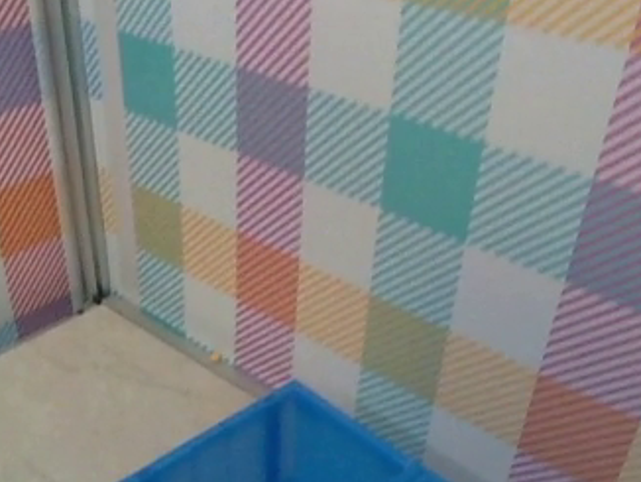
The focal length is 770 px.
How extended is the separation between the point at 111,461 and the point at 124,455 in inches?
0.61

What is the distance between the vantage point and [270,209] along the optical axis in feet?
2.58

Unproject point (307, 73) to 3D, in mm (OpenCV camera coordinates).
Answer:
(-12, -144, 696)

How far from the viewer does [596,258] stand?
0.58m

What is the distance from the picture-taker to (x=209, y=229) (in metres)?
0.86

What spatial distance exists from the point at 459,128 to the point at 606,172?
0.12m

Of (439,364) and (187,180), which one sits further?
(187,180)

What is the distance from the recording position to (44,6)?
2.806ft

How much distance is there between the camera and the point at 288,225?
0.78m

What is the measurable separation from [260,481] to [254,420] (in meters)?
0.08

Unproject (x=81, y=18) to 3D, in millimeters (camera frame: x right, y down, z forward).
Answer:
(-264, -243, 871)

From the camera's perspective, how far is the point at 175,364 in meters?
0.89

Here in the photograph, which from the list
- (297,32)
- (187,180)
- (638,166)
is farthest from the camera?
(187,180)

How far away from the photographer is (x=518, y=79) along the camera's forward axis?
22.61 inches

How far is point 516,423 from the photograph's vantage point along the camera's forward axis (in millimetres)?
677

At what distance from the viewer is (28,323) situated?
99.5cm

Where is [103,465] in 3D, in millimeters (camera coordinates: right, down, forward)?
(-216, 222, 739)

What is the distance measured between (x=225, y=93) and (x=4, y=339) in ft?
1.50

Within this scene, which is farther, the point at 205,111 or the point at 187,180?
the point at 187,180

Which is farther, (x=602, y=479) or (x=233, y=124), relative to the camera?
(x=233, y=124)

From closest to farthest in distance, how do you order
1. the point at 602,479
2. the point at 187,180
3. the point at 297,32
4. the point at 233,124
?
the point at 602,479 < the point at 297,32 < the point at 233,124 < the point at 187,180

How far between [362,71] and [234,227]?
0.25 meters

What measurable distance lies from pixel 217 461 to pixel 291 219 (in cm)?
25.2
